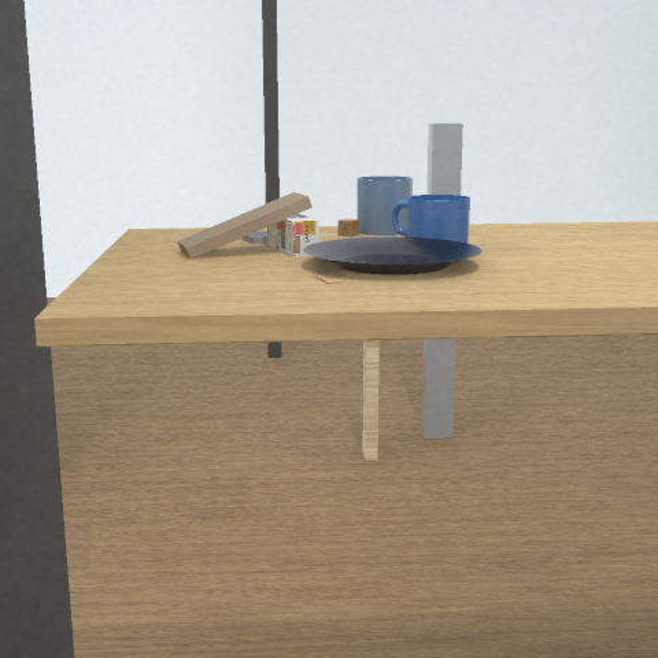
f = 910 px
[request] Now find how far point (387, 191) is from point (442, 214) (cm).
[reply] Roughly 17.5 cm.
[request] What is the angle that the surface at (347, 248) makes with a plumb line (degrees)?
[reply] Roughly 70°.
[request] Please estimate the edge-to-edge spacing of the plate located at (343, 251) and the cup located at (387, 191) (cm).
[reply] Roughly 15.0 cm.
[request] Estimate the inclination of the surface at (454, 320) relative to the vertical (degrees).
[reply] Roughly 0°.
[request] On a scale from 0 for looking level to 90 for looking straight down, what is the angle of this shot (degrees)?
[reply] Roughly 14°.
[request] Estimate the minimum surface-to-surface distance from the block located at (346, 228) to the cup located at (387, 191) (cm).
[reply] Roughly 0.8 cm.
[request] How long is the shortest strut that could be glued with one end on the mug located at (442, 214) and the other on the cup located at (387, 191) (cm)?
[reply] Roughly 8.1 cm.
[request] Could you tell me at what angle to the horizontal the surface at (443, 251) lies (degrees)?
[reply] Roughly 20°.
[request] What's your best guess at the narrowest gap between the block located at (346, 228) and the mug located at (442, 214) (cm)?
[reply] Roughly 9.1 cm.
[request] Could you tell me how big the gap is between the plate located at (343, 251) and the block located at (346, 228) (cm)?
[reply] Roughly 14.3 cm.
